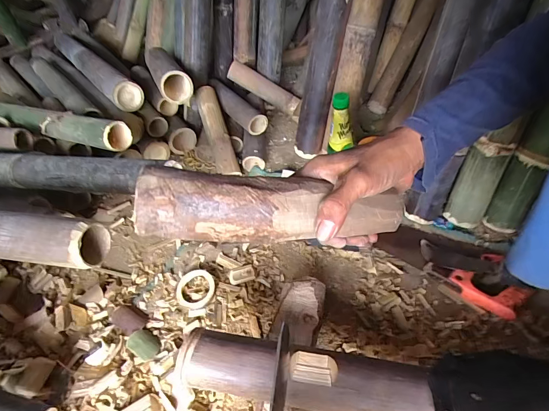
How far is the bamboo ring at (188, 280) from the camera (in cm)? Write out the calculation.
Opposite edges: (195, 269), (195, 309)
Actual size ≈ 7.3 cm
Apparent size = 309 − 269 = 40 px
Focal length ≈ 330 px
Distance from the camera = focal length × actual size ÷ apparent size = 330 × 7.3 ÷ 40 = 60.2 cm
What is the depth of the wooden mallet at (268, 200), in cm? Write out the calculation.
Opposite edges: (133, 201), (401, 222)
Actual size ≈ 25.1 cm
Apparent size = √((401 − 133)² + (222 − 201)²) = 269 px
Distance from the camera = focal length × actual size ÷ apparent size = 330 × 25.1 ÷ 269 = 30.8 cm
